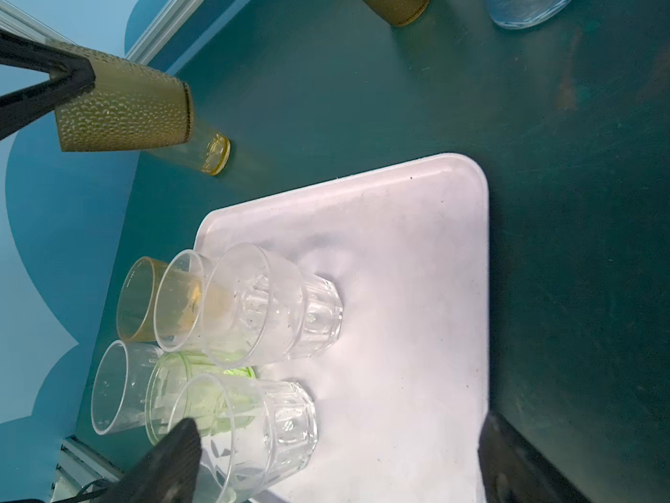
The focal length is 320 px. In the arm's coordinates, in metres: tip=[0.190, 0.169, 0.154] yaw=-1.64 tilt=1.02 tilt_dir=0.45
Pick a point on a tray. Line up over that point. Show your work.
Tray: pixel (388, 230)
Where the gripper would land: (475, 403)
Gap right in the image ≈ -0.051 m
Gap up in the image ≈ 0.124 m
Image right, in the arm's axes = (cos(yaw), sin(yaw)) = (cos(-1.64), sin(-1.64)) = (-0.069, -0.998)
Image up, in the arm's axes = (-sin(yaw), cos(yaw)) = (0.998, -0.069)
Move = gap right × image right + gap up × image up = -0.051 × (-0.069, -0.998) + 0.124 × (0.998, -0.069) = (0.127, 0.042) m
New position = tip + move = (0.190, 0.169) + (0.127, 0.042) = (0.317, 0.211) m
Distance to move = √(0.127² + 0.042²) = 0.134 m
Lined up already (within 0.02 m)? 0.134 ≥ 0.02, so no
